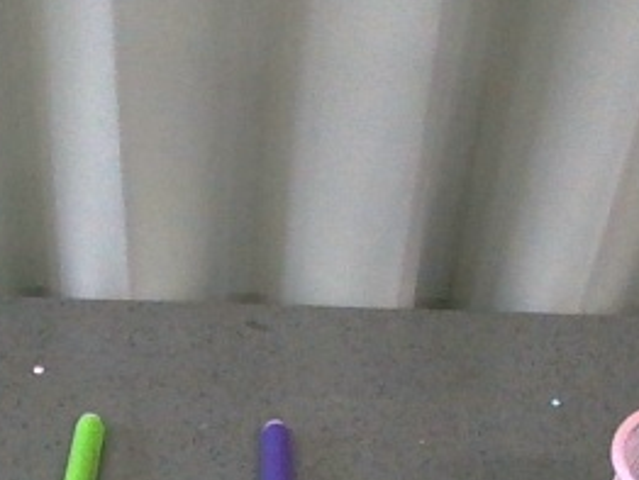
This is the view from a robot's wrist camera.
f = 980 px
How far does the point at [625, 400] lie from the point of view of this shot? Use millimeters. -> Around 602 mm
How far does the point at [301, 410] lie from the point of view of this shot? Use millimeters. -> Around 560 mm
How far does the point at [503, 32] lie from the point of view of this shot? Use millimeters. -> Around 613 mm
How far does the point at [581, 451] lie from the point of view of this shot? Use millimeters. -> Around 552 mm
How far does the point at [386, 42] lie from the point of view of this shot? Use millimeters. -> Around 575 mm
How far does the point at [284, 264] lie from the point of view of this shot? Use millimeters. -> Around 671 mm
